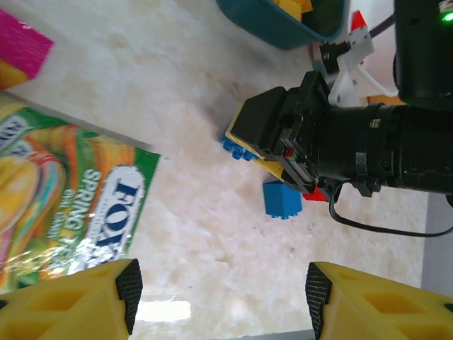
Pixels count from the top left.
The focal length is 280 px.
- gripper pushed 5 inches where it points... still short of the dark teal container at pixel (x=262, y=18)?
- Yep
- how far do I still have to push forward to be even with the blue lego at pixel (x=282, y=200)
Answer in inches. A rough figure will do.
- Approximately 8 inches
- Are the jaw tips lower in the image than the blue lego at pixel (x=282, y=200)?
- Yep
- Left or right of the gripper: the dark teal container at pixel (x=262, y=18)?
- Right
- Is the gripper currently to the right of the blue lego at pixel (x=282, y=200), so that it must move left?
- Nope
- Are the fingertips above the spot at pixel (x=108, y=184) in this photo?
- Nope
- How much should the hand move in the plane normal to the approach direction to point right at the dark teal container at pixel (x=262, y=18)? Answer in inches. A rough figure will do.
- 2 inches right and 4 inches up
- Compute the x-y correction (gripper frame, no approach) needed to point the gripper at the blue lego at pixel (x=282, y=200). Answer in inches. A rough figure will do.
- 3 inches right and 4 inches down
